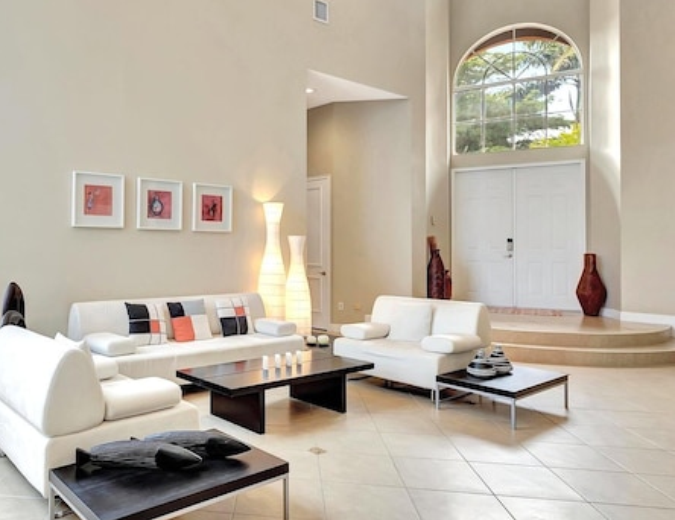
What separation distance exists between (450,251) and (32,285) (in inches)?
266

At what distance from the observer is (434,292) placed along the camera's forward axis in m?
8.31

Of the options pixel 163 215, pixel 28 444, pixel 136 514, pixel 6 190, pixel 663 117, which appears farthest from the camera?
pixel 663 117

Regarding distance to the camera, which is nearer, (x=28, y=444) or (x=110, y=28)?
(x=28, y=444)

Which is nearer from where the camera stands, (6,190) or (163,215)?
(6,190)

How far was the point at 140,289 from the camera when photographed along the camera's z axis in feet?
17.0

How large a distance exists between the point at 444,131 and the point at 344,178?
6.97 feet

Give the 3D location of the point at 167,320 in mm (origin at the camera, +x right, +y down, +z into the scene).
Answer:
(-1596, 559, 5041)

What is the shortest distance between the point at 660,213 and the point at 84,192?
6.99 meters

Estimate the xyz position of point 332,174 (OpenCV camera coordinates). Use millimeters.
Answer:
(-98, -1353, 8508)

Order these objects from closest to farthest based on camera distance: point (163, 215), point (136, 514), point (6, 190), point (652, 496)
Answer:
point (136, 514), point (652, 496), point (6, 190), point (163, 215)

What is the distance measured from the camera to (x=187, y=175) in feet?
18.0

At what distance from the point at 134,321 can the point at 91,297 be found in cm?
48

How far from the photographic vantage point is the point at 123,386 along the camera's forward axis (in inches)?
115

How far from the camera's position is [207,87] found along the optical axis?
220 inches

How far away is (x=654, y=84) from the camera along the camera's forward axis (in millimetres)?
7418

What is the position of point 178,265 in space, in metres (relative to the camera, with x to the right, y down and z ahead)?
(-1.63, 0.05, 5.49)

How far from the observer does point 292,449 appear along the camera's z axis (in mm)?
3604

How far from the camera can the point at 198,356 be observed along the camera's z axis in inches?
182

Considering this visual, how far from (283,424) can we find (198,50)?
381 cm

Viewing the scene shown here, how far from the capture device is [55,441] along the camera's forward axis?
97.5 inches

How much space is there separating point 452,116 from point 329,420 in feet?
21.8
